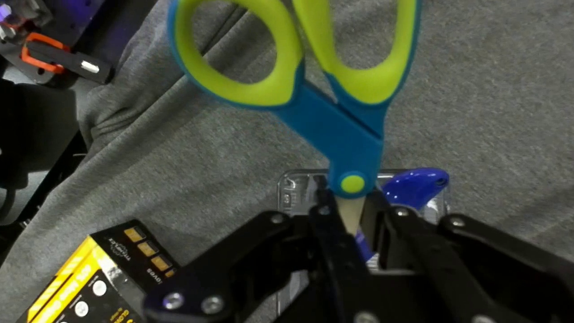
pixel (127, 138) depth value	294 millimeters
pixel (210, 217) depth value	289 millimeters
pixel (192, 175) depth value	292 millimeters
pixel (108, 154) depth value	299 millimeters
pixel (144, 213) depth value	298 millimeters
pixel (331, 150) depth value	134 millimeters
